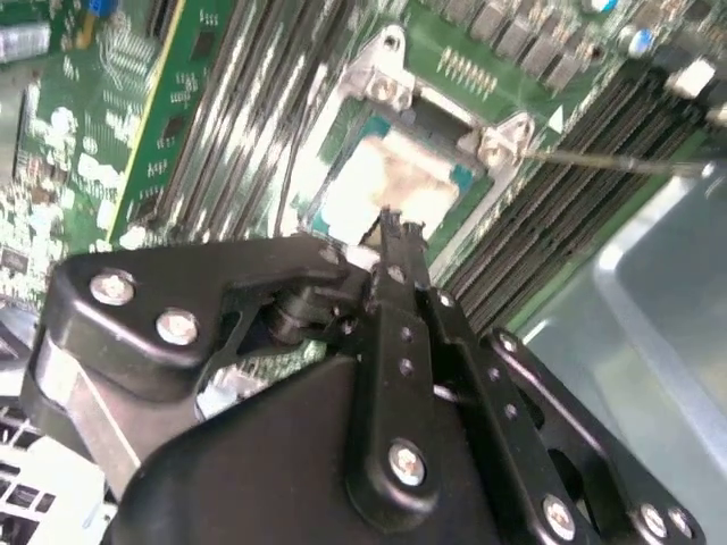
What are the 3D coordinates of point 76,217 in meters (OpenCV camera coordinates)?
(-0.121, -0.023, 0.190)

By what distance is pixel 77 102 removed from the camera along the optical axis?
0.163 meters

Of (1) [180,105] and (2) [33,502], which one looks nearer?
(1) [180,105]

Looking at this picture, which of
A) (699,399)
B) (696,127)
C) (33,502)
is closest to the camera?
(699,399)

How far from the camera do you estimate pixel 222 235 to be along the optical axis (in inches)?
7.48

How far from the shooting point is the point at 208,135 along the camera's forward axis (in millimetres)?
166

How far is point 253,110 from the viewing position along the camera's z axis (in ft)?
0.529

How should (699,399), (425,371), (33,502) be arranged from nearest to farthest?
(425,371)
(699,399)
(33,502)

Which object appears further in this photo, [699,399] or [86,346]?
[699,399]

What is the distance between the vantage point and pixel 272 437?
6.3 centimetres

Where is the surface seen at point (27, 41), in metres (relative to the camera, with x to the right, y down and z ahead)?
(-0.089, -0.061, 0.119)

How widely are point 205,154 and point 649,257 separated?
0.573 feet

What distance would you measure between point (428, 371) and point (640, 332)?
0.115 m

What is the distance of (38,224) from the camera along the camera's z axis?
19.2 cm

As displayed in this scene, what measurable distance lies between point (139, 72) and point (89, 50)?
0.017m

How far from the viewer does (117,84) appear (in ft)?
0.522

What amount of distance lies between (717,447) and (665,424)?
0.051 feet

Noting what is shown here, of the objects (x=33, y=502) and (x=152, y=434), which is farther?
(x=33, y=502)

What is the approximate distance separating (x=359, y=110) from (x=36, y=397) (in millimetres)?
128

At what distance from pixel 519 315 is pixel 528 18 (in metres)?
0.124

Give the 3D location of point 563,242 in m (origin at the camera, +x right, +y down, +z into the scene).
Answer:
(0.085, -0.012, 0.189)

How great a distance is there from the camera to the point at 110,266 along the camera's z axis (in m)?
0.073

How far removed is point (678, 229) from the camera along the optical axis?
0.167m
